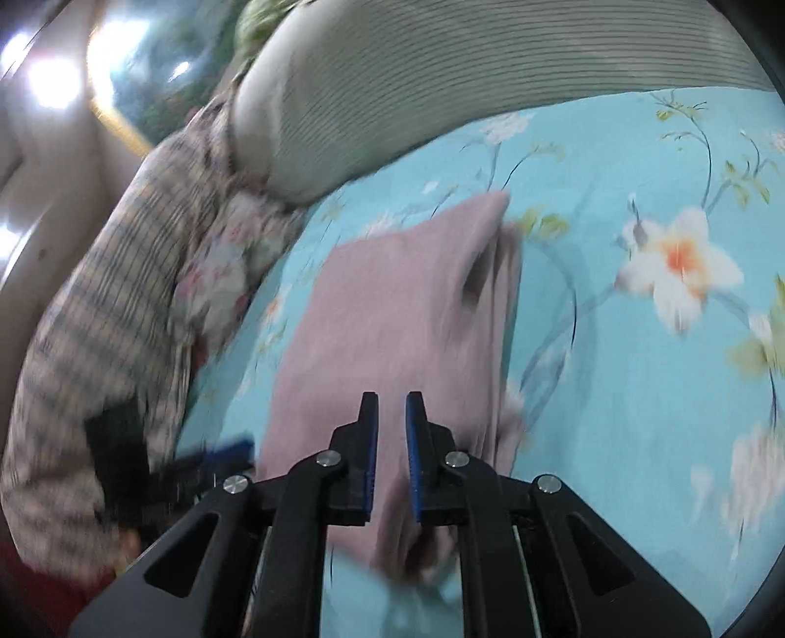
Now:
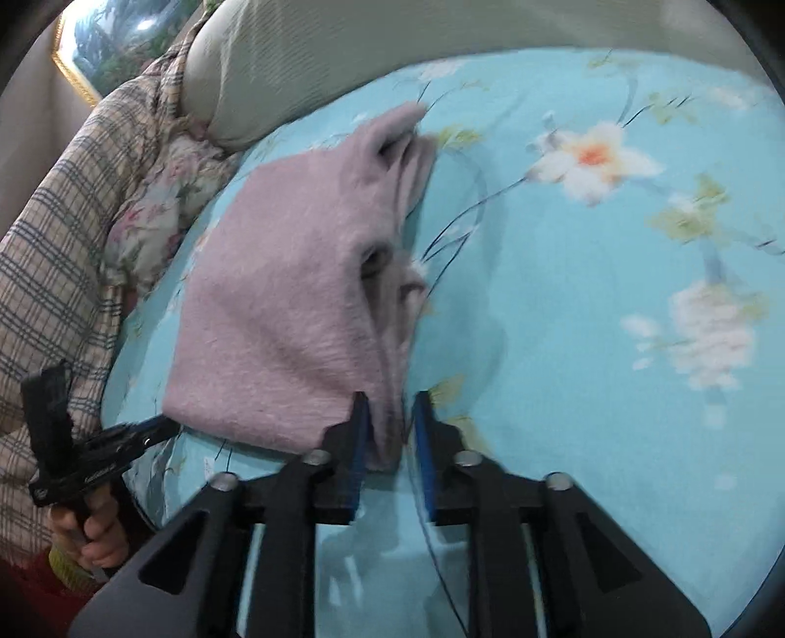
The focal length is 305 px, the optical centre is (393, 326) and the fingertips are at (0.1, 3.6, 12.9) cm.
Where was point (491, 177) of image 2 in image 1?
[580, 283]
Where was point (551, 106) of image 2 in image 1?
[633, 183]
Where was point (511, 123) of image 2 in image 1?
[595, 208]
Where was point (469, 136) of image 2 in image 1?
[553, 224]
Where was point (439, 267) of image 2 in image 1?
[537, 399]
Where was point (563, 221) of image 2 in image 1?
[651, 346]
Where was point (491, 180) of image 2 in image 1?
[581, 287]
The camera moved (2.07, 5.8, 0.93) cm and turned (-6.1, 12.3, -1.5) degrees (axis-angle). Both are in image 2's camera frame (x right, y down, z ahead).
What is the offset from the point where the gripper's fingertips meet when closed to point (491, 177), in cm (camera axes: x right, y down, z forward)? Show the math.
Match in image 1: (580, 283)
Lens distortion: too large to triangulate
Estimated depth: about 18.0 cm
Right of the camera: about 6.6 cm
Down from the camera: about -10.0 cm
From the fingertips = (right, down, depth) - fingertips = (6.6, -10.0, 18.0) - (0.1, 3.6, 12.9) = (6.5, -13.6, 5.1) cm
If I closed now, would that point be between the fingertips? no
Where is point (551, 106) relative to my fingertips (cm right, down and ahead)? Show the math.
Match in image 1: (633, 183)
Lens distortion: too large to triangulate
Estimated depth: about 18.2 cm
Right of the camera: about 13.6 cm
Down from the camera: about -18.9 cm
From the fingertips = (right, down, depth) - fingertips = (13.6, -18.9, 18.2) - (0.1, 3.6, 12.9) = (13.5, -22.5, 5.3) cm
If I closed now, would that point be between the fingertips? no
